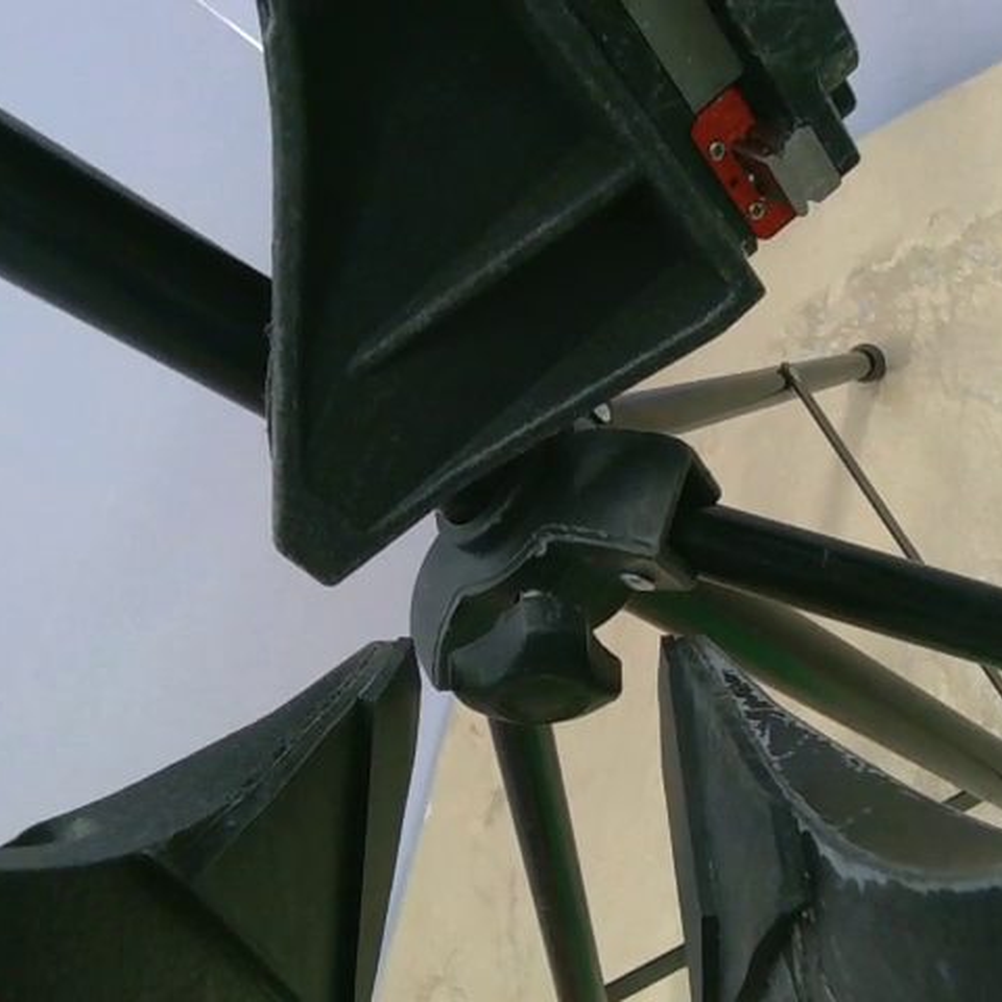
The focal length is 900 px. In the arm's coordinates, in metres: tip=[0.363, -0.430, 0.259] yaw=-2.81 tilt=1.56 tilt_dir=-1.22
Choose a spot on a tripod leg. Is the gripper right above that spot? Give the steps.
Tripod leg: at (533, 819)
Spot straight below the gripper: (540, 661)
Gap right in the image ~ -0.046 m
Gap up in the image ~ -0.002 m
Image right, in the arm's axes = (cos(yaw), sin(yaw)) = (cos(-2.81), sin(-2.81)) = (-0.946, -0.326)
Image up, in the arm's axes = (-sin(yaw), cos(yaw)) = (0.326, -0.946)
Move = gap right * image right + gap up * image up = -0.046 * (-0.946, -0.326) + (-0.002) * (0.326, -0.946) = (0.043, 0.017) m
Goal = tip + move = (0.363, -0.430) + (0.043, 0.017) = (0.406, -0.413) m
Length of the move = sqrt(0.043**2 + 0.017**2) = 0.046 m
Lined up (within 0.02 m)? 0.046 >= 0.02, so no
